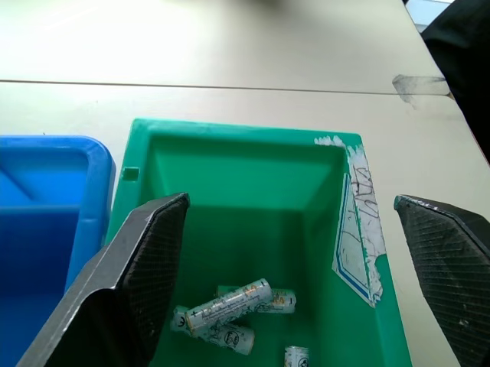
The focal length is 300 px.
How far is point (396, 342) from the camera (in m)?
0.113
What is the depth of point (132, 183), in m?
0.139
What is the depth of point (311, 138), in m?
0.163
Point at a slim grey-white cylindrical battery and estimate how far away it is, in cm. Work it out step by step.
Position in the image: (220, 311)
Edges: (188, 325), (270, 289)
Size in pixels = √((270 − 188)² + (325 − 289)²) = 90 px
True size ≈ 4.8 cm
Depth = focal length × true size / size in pixels = 300 × 4.8 / 90 = 16.0 cm
